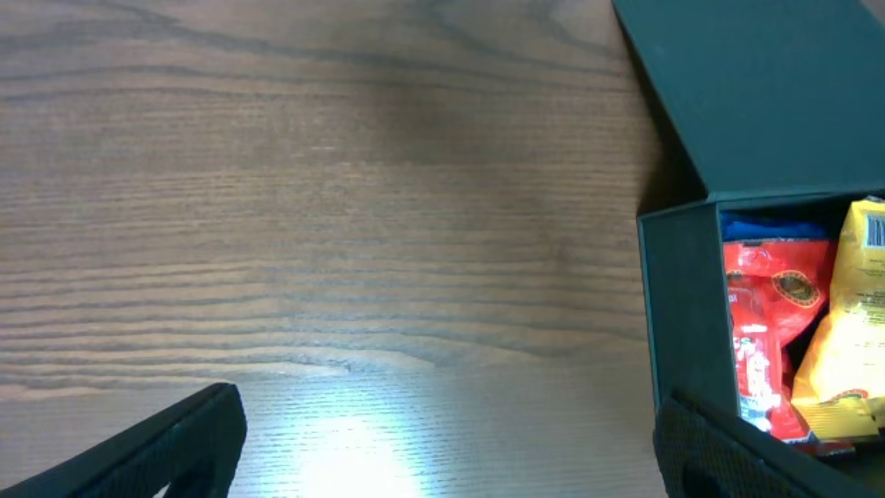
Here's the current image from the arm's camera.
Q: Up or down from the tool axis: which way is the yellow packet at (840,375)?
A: Down.
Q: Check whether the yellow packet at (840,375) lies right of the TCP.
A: Yes.
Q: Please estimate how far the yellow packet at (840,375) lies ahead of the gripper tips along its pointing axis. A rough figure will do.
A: 15 centimeters.
